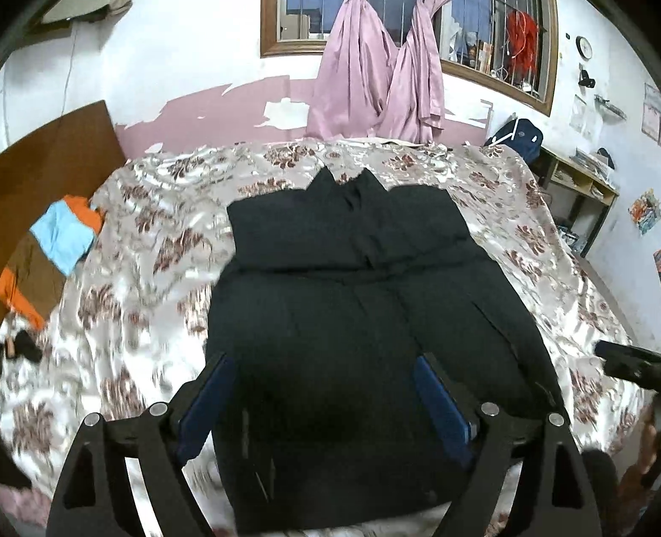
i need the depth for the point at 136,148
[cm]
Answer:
105.6
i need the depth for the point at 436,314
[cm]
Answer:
38.1
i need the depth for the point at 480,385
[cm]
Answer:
27.2
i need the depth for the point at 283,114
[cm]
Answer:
111.1
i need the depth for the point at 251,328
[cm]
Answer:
32.4
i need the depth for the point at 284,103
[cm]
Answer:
107.5
